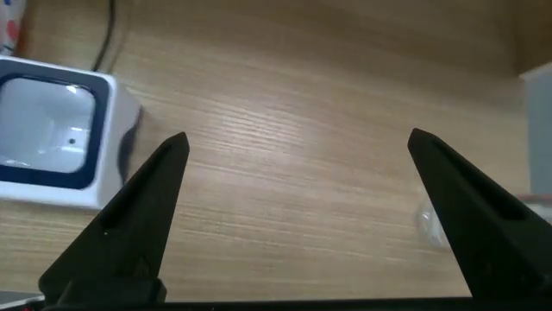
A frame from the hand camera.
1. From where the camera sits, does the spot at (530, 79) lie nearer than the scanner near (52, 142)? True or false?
False.
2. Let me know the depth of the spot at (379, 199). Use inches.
Around 12.6 inches.
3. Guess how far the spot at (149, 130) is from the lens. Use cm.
Around 28.3 centimetres.
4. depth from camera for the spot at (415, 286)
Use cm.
Around 31.3 centimetres.
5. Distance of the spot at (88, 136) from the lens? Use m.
Around 0.219 metres.
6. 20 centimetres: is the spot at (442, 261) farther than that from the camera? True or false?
True.
